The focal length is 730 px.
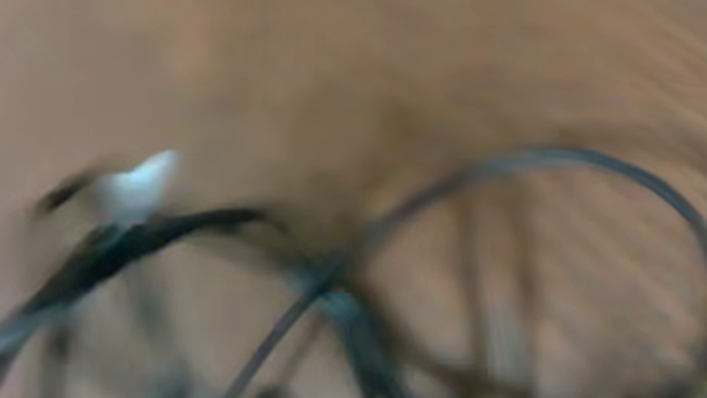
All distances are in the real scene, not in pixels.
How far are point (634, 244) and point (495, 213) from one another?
5.2 centimetres

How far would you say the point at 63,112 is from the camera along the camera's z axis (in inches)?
14.69

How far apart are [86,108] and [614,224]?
0.253 metres

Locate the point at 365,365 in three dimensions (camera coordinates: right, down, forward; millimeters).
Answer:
(6, 61, 269)

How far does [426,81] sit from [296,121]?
2.30 inches

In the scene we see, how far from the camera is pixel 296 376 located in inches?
11.05

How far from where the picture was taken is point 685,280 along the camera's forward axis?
227 mm

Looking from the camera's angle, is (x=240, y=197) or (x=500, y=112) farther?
(x=240, y=197)

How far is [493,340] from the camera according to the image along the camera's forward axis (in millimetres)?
251

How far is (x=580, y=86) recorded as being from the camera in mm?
262

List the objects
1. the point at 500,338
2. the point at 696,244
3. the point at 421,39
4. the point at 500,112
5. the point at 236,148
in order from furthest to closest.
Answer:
the point at 236,148, the point at 421,39, the point at 500,112, the point at 500,338, the point at 696,244

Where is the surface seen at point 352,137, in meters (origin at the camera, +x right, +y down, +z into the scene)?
(0.001, -0.025, 0.299)

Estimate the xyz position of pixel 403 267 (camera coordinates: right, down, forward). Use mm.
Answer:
(20, 26, 273)

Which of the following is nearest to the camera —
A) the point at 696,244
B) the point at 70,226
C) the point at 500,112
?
the point at 696,244

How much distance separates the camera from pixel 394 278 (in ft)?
0.899

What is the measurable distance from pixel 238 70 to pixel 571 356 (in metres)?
0.192

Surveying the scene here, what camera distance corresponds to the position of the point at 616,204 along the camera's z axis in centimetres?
24.4

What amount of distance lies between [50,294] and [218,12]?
0.477 feet

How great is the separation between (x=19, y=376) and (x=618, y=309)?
0.835ft

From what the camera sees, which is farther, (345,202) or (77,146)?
(77,146)

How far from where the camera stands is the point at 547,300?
246 millimetres

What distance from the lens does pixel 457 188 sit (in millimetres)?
272

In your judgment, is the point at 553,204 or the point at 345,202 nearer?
the point at 553,204
